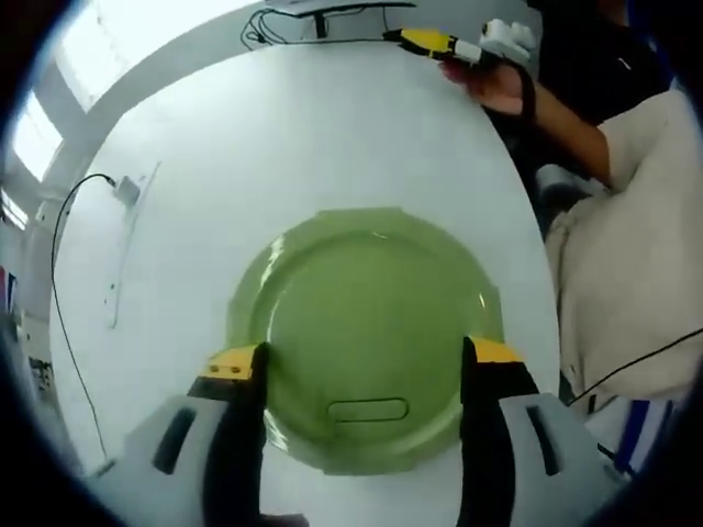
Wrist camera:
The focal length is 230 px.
ok so pixel (544, 350) and pixel (296, 396), which one is further away from the camera in this shot
Pixel (544, 350).
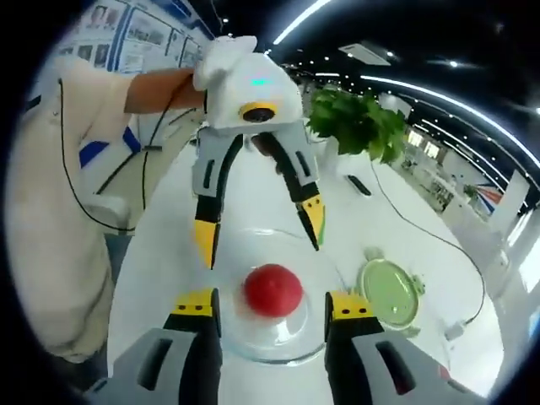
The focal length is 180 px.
ok so pixel (305, 182) and pixel (236, 191), which one is further away from the camera in this shot
Pixel (236, 191).
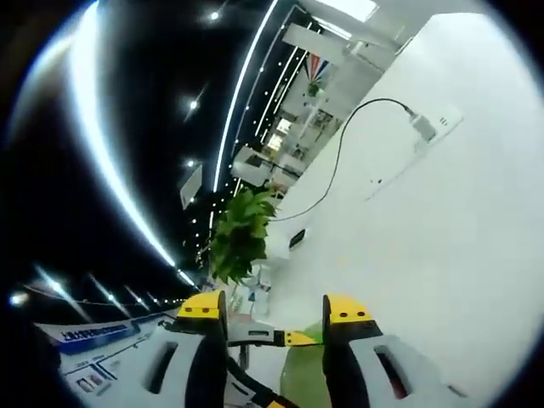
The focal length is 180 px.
ok so pixel (227, 76) and the potted plant located at (242, 234), which one is further away from the camera in this shot
Pixel (227, 76).
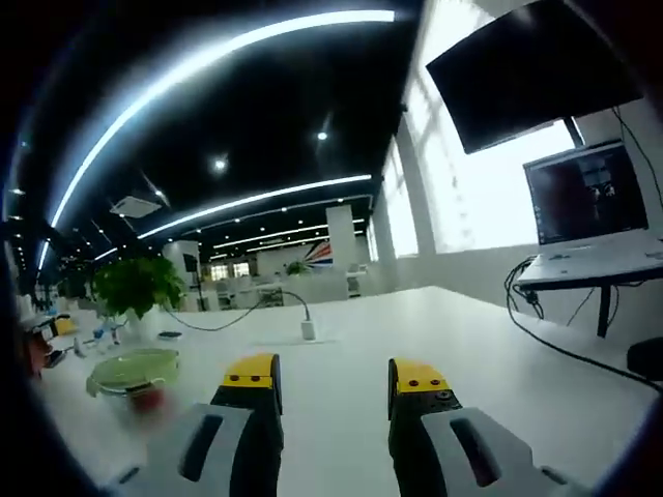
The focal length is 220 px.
ok so the small white plug located at (308, 330) and pixel (430, 300), which one is further away from the camera in this shot
Pixel (430, 300).
